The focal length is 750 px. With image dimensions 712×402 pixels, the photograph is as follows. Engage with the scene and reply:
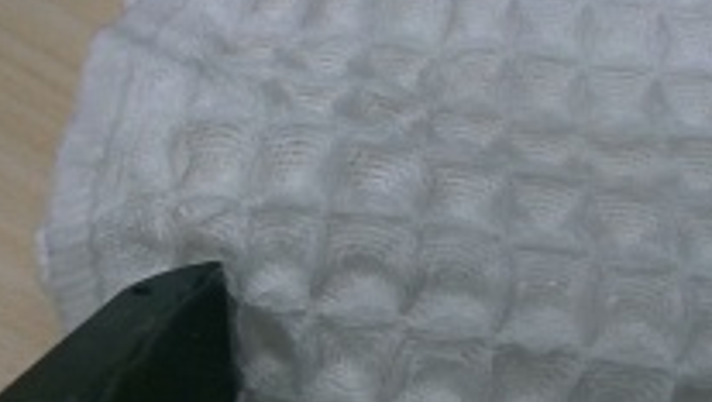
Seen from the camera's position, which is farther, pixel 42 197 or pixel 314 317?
pixel 42 197

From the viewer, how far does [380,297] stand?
0.315 feet

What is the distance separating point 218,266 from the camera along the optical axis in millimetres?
89

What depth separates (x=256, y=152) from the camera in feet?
0.33

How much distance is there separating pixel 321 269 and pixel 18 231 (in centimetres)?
5.7

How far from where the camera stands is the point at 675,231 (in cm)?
10.0

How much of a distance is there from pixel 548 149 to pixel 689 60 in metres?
0.03

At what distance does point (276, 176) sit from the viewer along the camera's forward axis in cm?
9.8

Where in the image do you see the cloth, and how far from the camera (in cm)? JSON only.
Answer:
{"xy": [603, 149], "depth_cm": 10.8}

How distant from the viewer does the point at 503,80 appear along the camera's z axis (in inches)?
4.52

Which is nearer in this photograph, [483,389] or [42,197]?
[483,389]

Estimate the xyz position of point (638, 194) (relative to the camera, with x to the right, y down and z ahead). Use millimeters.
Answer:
(41, -1, 104)

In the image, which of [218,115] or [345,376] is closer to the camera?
[345,376]

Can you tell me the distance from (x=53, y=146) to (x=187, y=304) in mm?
60

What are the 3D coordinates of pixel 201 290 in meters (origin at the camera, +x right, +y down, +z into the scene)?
(-0.016, 0.010, 0.084)

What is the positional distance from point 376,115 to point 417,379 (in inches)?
1.75

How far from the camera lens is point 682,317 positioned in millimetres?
95

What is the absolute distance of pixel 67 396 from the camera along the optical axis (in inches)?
2.58
